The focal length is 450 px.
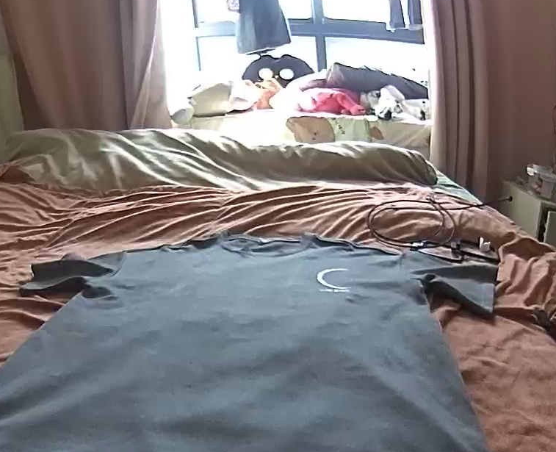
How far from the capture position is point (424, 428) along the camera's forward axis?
0.399 metres

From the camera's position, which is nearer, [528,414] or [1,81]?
[528,414]

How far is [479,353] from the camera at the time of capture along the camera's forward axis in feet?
1.793

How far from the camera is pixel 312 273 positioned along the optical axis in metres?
0.812

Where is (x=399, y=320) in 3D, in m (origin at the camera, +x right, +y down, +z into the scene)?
(0.168, 0.120, 0.615)

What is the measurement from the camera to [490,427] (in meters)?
0.411

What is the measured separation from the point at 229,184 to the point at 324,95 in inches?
36.57

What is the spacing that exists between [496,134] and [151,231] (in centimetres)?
156.7

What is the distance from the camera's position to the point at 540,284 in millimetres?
767

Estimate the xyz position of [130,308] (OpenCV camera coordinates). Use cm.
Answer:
(-21.9, 12.0, 66.2)

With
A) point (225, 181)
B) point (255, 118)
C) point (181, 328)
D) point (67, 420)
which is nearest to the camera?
point (67, 420)

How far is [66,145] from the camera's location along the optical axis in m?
1.560

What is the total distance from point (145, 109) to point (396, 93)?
113.8 centimetres

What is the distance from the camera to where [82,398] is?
43.8 cm

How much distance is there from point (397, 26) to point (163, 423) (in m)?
2.580

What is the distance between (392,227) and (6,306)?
0.811m

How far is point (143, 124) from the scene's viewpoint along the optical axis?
74.26 inches

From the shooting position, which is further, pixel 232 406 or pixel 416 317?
pixel 416 317

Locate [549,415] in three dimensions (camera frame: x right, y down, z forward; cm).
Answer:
(31.6, 18.0, 42.7)

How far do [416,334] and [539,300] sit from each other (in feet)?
1.039

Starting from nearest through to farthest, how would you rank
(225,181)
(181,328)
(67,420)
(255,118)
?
1. (67,420)
2. (181,328)
3. (225,181)
4. (255,118)

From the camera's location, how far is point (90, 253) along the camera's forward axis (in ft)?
3.173

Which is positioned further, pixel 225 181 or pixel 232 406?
pixel 225 181
